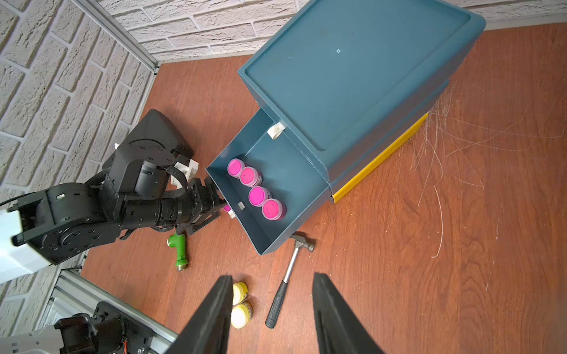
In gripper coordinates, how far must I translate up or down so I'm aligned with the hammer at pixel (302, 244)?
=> down: 19.7 centimeters
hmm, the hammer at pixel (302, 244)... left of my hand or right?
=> right
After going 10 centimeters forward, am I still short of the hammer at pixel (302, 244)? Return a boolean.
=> true
